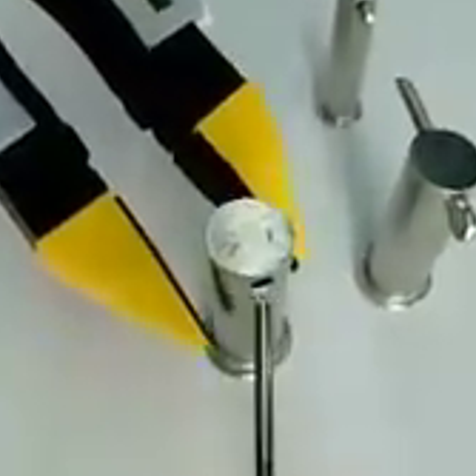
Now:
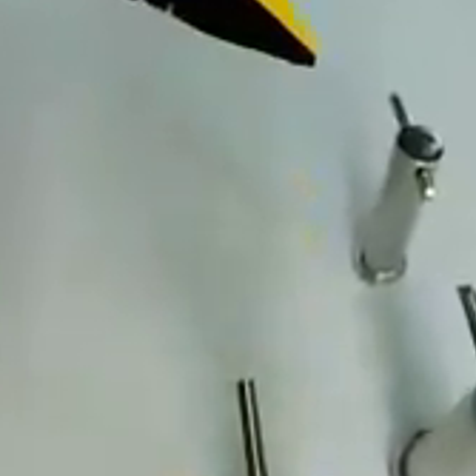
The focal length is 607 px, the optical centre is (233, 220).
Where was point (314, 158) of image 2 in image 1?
[277, 34]
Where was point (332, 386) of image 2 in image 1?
[299, 207]
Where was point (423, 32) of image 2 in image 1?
out of view
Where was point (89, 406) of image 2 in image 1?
hidden
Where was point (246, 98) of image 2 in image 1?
out of view
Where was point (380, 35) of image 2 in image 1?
out of view
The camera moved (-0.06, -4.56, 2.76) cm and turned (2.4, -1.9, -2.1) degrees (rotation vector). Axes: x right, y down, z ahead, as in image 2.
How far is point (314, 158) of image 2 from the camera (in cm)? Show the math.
In image 1: (277, 34)
Lens distortion: too large to triangulate
Depth by eye ≈ 23.0 cm
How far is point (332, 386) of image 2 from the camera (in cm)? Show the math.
In image 1: (299, 207)
Lens distortion: too large to triangulate
Depth by eye ≈ 17.9 cm
